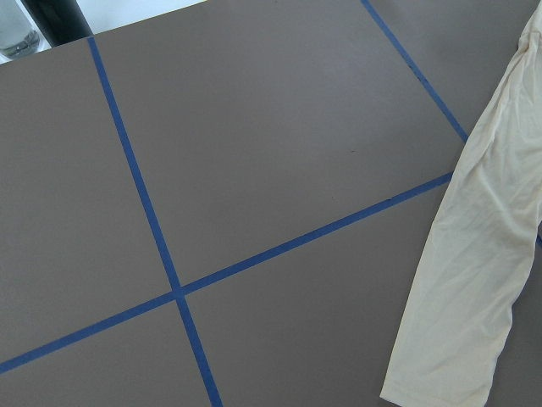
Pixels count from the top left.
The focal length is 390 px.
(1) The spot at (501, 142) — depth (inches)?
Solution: About 19.6 in.
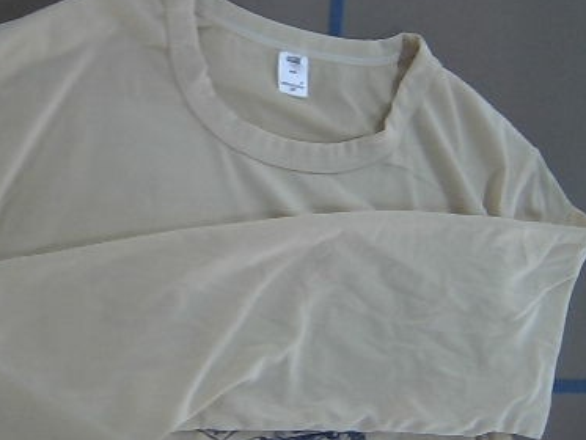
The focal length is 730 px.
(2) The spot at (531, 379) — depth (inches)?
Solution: About 19.8 in.
